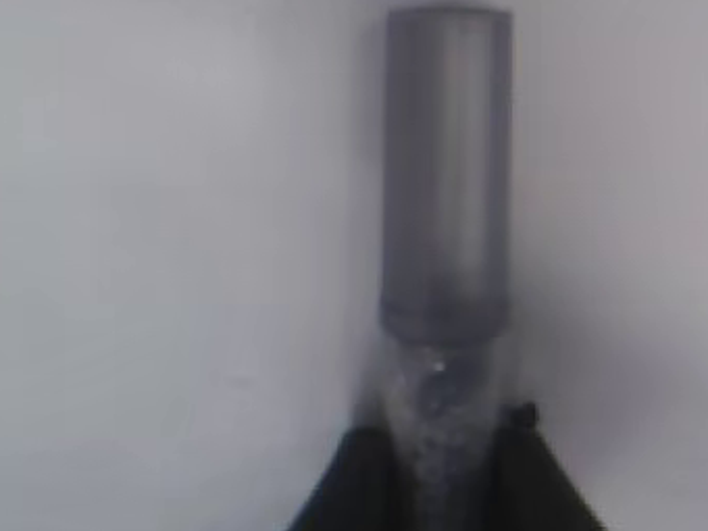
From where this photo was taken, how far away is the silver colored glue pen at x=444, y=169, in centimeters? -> 10.1 cm.
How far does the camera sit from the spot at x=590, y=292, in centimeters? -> Depth: 11.1 cm.
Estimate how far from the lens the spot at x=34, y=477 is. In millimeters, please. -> I'd say 123 mm.
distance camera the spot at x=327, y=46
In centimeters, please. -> It's roughly 10.4 cm from the lens.
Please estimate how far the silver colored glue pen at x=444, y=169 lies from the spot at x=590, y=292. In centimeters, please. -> Roughly 2.3 cm in a straight line.
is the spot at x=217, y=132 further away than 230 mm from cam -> nope
